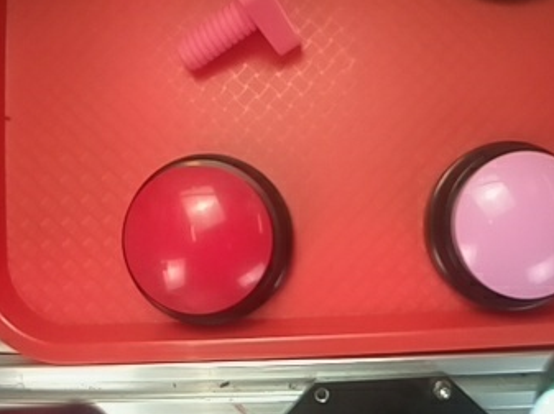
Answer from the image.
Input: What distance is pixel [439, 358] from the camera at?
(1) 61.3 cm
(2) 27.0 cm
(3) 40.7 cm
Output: (2)
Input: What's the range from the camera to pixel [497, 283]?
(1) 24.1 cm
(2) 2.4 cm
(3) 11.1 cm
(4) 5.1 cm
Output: (1)
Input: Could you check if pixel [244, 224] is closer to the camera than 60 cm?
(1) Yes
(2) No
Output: (1)
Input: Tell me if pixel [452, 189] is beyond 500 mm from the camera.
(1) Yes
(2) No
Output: (2)
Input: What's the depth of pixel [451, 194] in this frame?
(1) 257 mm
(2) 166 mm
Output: (1)
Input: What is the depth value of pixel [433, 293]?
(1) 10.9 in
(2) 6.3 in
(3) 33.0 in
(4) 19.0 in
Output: (1)
